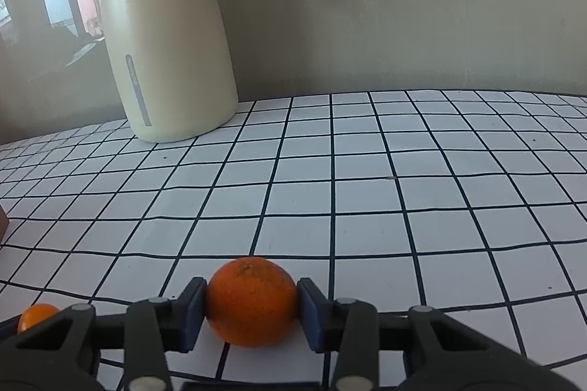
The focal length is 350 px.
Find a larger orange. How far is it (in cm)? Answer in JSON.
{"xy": [252, 300], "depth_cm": 12.1}
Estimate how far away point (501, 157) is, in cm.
23.8
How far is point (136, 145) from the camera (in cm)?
38.3
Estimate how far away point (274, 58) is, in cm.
42.5
